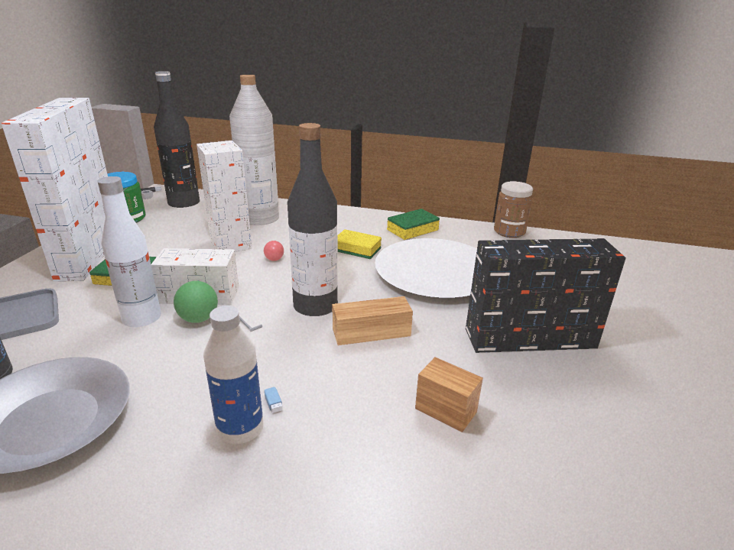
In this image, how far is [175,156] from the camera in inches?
45.82

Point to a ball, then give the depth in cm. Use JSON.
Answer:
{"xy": [195, 301], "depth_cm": 77.4}

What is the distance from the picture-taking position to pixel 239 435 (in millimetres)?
596

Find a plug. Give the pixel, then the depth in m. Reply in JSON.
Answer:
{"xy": [273, 399], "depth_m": 0.650}

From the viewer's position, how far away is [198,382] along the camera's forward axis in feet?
2.273

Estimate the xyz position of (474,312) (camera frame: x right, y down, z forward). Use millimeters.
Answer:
(161, 57, 762)

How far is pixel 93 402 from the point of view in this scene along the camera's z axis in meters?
0.649

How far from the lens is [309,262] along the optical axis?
786mm

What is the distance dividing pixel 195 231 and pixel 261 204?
0.156 meters

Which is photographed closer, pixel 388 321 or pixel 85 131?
pixel 388 321

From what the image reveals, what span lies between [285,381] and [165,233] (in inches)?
22.30

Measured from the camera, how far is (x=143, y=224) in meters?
1.137

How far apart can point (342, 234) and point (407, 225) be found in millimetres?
142

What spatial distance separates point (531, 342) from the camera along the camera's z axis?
0.761 m

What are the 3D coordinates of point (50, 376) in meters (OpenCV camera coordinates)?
(-0.422, 0.135, 0.676)

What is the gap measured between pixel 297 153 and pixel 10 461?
4.372 m

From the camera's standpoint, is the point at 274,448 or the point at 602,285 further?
the point at 602,285

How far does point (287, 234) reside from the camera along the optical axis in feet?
3.626

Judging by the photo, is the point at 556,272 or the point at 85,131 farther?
the point at 85,131
